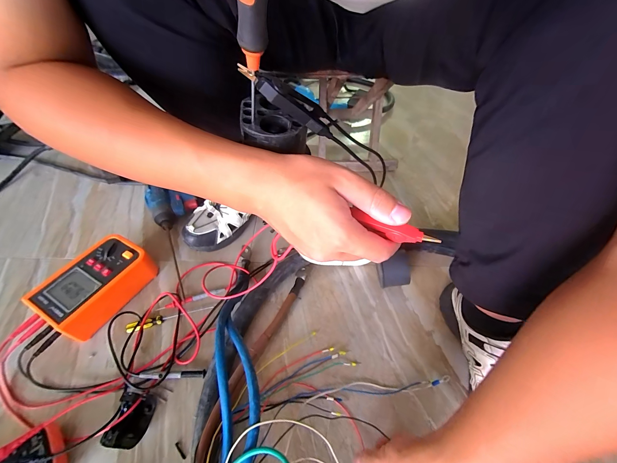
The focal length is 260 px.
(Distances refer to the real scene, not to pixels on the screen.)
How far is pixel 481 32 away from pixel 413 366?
42.3cm

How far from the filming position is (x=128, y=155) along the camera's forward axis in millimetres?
213

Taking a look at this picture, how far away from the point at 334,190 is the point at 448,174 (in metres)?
0.676

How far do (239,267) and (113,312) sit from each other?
0.726 ft

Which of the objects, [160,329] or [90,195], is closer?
[160,329]

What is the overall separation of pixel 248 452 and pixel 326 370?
0.166m

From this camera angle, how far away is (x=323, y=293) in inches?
19.25

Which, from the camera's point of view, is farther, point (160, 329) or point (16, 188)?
point (16, 188)

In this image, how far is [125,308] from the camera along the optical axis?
0.457 metres

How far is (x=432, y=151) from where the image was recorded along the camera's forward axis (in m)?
0.813

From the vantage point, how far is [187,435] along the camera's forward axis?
0.351 meters

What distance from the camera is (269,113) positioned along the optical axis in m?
0.229

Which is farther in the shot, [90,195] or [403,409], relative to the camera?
[90,195]

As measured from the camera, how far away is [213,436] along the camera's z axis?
0.981 ft

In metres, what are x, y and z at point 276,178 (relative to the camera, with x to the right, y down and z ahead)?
(-0.025, -0.041, 0.200)

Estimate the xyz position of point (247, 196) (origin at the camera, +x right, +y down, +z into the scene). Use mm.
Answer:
(-50, -28, 213)

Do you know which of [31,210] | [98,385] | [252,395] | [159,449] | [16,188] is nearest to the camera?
[252,395]

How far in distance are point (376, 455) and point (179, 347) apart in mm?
318

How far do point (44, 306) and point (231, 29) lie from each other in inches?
18.85

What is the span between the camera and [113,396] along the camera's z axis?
1.238 ft

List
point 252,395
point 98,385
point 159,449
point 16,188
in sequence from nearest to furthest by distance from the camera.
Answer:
point 252,395 < point 159,449 < point 98,385 < point 16,188

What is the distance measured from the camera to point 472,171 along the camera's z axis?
0.823 feet

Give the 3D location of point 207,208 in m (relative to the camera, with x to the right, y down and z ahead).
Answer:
(-0.210, -0.048, 0.541)
